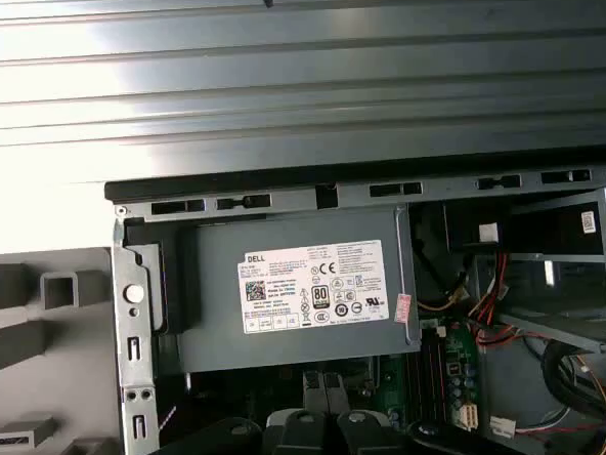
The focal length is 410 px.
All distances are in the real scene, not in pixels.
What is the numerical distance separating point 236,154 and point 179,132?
57 mm

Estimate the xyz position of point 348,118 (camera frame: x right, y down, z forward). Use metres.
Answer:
(0.043, -0.103, 0.384)

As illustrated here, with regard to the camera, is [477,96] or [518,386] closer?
[518,386]

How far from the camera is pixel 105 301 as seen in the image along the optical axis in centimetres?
36.2

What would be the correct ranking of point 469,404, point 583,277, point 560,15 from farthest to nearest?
point 560,15
point 583,277
point 469,404

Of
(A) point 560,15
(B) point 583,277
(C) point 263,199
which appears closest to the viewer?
(C) point 263,199

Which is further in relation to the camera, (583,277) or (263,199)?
(583,277)

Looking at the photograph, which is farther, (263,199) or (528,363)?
(528,363)

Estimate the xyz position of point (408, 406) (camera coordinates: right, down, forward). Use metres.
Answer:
(0.092, 0.156, 0.349)

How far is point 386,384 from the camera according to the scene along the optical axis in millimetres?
350

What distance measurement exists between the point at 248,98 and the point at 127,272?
23.5cm

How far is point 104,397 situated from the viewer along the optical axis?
356 mm

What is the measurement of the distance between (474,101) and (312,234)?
0.266 meters

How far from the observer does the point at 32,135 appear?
1.221 feet

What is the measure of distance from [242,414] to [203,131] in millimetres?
257

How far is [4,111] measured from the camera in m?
0.373

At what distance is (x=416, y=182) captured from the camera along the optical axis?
0.211 meters

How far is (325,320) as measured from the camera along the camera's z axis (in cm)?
21.4

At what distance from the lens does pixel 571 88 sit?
0.395 meters

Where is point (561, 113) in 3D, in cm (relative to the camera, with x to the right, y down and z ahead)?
(25.0, -11.1, 39.3)

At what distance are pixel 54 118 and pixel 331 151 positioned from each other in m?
0.260

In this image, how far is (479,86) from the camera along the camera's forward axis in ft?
1.283

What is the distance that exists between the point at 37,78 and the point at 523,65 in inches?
18.25
